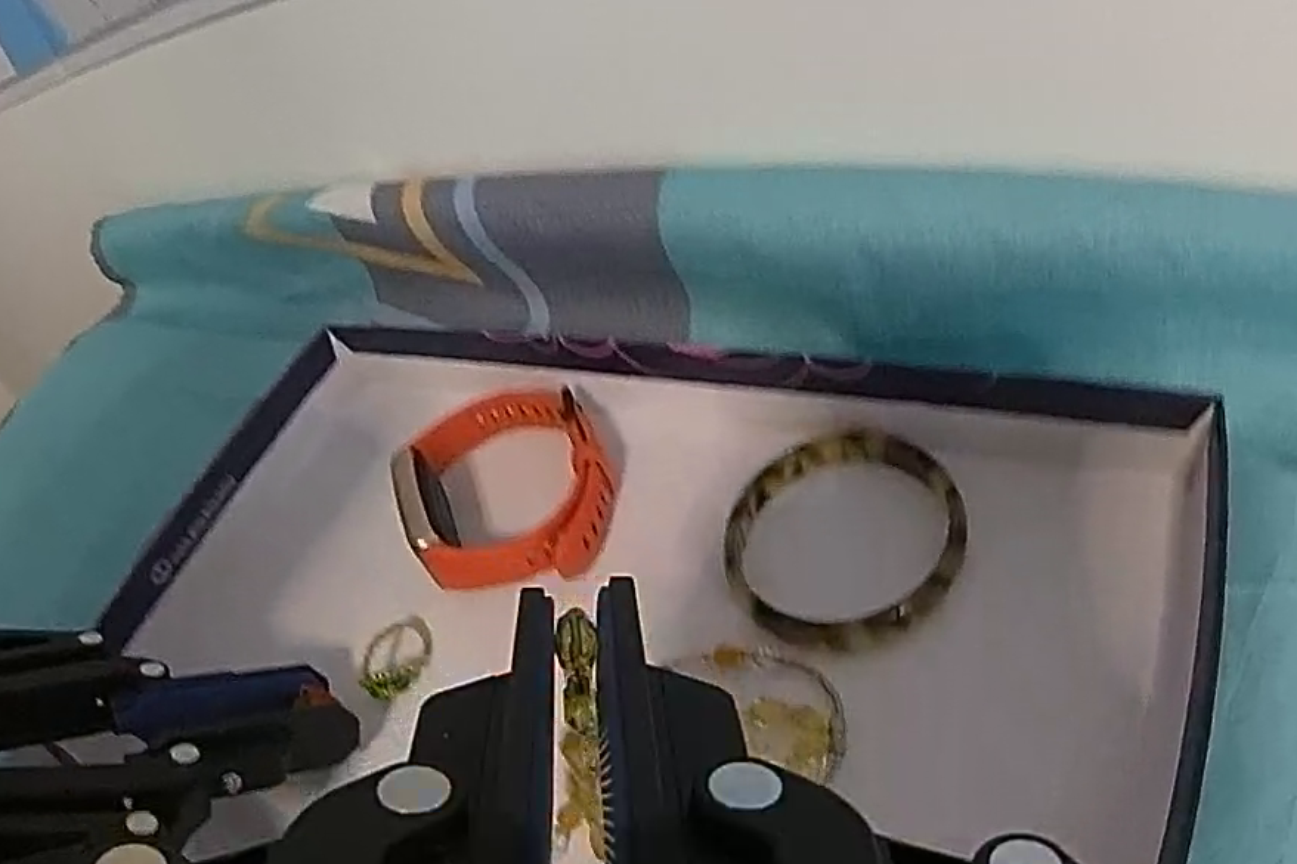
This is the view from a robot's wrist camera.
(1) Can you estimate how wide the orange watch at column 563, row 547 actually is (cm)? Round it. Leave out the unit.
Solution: 6
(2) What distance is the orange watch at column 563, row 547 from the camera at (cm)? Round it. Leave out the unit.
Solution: 24
